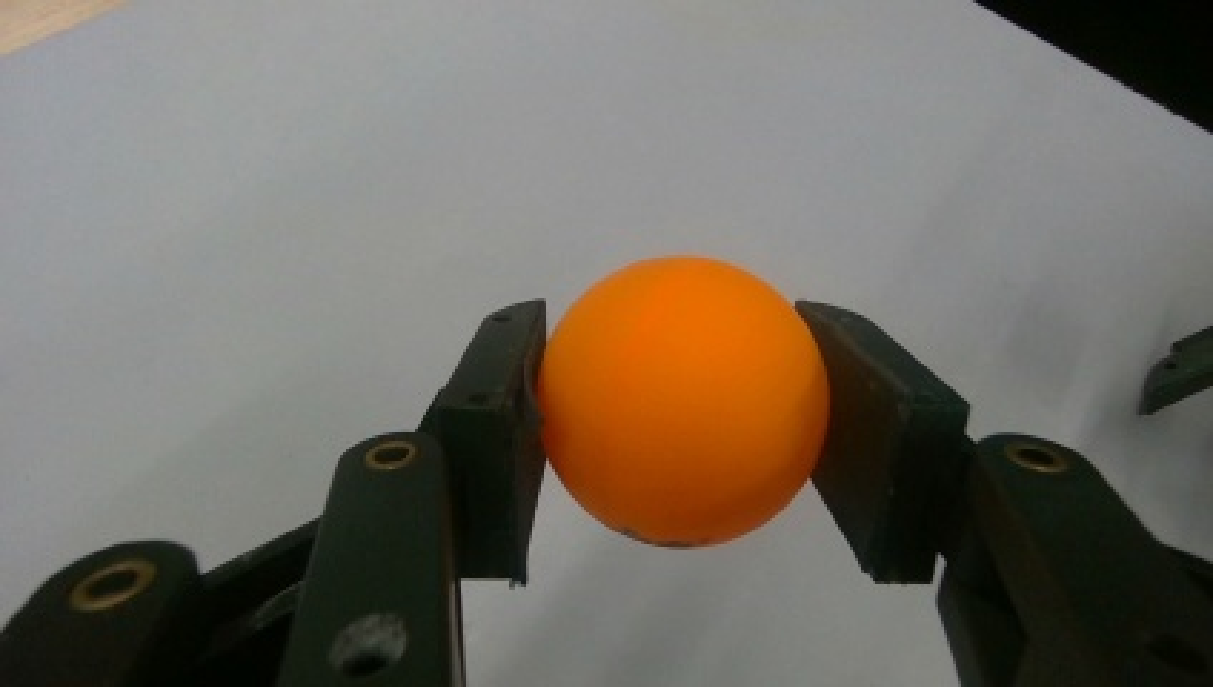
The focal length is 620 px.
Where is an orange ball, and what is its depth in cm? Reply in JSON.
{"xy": [685, 390], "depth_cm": 8.1}
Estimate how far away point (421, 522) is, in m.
0.062
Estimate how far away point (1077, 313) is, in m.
0.251
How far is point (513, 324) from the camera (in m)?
0.100
